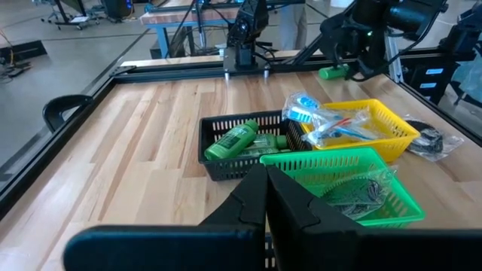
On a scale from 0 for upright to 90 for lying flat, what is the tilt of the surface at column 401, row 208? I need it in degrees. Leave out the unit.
11
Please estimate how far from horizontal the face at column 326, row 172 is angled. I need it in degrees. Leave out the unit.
83
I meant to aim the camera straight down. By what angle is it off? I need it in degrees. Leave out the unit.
54
